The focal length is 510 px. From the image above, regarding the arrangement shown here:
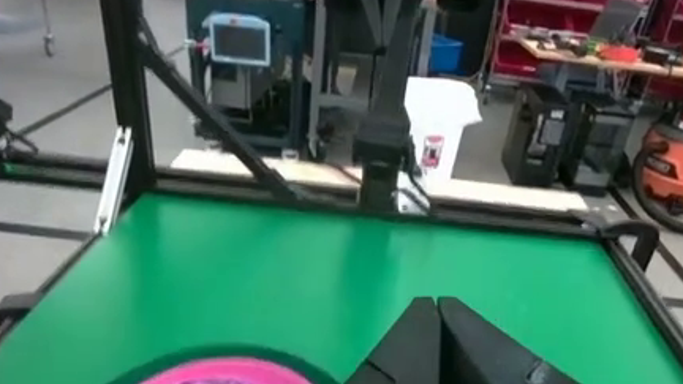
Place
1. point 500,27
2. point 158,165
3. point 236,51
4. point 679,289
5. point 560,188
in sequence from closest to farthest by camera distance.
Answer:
point 158,165 < point 679,289 < point 236,51 < point 560,188 < point 500,27

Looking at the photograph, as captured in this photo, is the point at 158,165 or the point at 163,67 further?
the point at 158,165

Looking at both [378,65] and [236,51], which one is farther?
[236,51]

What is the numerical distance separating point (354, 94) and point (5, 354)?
3.178 m

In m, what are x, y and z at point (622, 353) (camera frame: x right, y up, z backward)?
(0.319, -0.183, -0.547)

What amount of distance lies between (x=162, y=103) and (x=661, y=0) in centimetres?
509.1

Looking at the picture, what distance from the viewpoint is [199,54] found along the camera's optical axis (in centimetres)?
324.8

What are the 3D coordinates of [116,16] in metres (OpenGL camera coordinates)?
(-0.278, 0.216, -0.685)

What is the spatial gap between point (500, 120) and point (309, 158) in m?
2.018

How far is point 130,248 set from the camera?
2.180ft

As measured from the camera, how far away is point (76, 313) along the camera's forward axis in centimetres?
54.7

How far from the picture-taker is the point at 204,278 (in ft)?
2.036

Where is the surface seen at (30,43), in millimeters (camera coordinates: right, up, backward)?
(-2704, 1287, -4872)

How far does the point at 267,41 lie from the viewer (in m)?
3.037

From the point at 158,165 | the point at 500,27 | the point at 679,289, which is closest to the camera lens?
the point at 158,165

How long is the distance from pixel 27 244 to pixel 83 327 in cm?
197.2

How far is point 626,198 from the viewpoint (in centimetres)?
335.9

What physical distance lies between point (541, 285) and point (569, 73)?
11.392ft

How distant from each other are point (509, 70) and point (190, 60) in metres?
3.178

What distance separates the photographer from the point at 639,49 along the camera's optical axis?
3.495 metres

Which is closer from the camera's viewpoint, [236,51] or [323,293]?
[323,293]

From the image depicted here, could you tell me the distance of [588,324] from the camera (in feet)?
1.935

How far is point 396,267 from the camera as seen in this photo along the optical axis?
67.1 centimetres
